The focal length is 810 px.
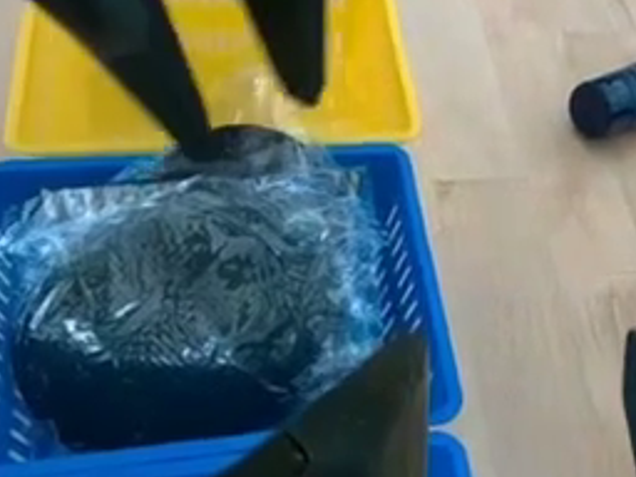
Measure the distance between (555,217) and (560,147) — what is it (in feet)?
0.14

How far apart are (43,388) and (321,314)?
89mm

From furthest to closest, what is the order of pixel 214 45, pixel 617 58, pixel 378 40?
1. pixel 617 58
2. pixel 214 45
3. pixel 378 40

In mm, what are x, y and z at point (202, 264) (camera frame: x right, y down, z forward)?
(-36, 8, 266)

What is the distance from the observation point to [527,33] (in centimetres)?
43.7

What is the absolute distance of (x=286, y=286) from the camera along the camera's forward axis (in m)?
0.27

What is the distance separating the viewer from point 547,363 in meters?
0.32

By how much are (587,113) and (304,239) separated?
190mm

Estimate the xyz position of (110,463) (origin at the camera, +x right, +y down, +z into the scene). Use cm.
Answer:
(-5.7, 6.3, 23.8)

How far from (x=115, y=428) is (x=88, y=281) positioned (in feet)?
0.16

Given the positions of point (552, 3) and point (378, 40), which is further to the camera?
point (552, 3)

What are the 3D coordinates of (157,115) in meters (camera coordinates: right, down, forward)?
(-0.041, -0.032, 0.218)

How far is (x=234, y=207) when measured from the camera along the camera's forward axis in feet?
0.88

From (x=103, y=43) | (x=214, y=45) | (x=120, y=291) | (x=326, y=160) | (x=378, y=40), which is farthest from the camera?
(x=214, y=45)

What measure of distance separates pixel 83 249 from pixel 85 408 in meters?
0.05

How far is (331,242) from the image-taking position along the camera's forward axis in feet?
0.90

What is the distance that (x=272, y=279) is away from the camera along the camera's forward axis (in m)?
0.27

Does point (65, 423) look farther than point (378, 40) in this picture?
No

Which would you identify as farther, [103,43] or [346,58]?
[346,58]

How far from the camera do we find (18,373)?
0.27 meters

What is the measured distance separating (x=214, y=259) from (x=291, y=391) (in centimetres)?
5.0

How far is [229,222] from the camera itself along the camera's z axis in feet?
0.87

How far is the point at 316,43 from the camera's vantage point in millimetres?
239
